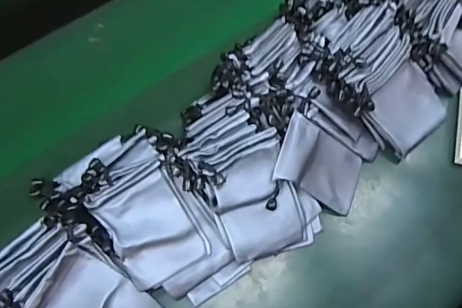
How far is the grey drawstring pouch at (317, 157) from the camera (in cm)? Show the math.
Endpoints: (281, 146), (356, 186)
True size ~ 9.3 cm
Size in pixels = sqrt((356 - 281)**2 + (186 - 146)**2) = 85 px
Focal length ~ 400 px
Depth = focal length * true size / size in pixels = 400 * 9.3 / 85 = 43.8 cm
